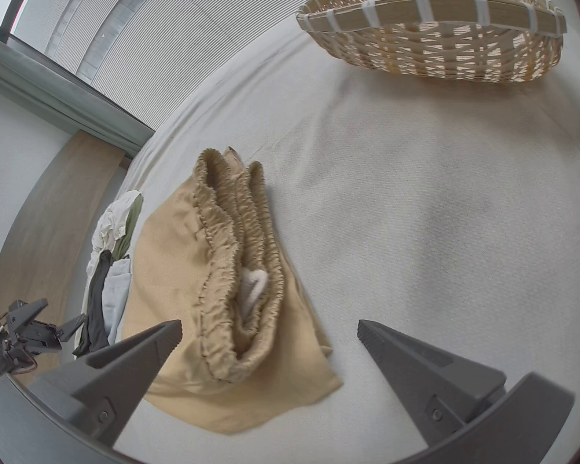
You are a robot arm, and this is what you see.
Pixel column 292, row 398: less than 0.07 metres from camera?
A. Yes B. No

B

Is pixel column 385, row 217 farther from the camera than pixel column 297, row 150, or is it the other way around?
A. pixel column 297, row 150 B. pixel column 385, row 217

A

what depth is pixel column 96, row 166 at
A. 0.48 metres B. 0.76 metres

B

